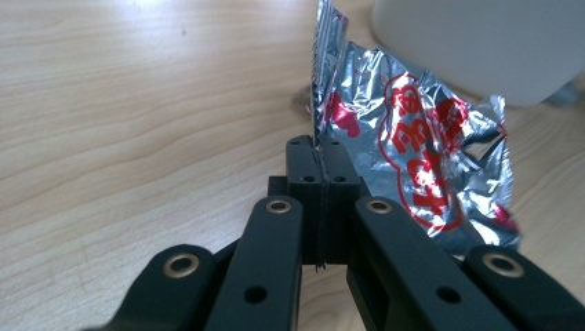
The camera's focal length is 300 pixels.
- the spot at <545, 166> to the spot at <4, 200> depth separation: 4.0 inches
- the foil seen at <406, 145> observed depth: 6.4 inches
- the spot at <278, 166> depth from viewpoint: 6.8 inches
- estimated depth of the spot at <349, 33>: 10.9 inches
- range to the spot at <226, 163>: 6.5 inches
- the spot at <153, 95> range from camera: 7.1 inches
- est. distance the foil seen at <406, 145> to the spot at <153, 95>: 5.9 inches
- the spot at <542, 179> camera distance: 8.7 inches
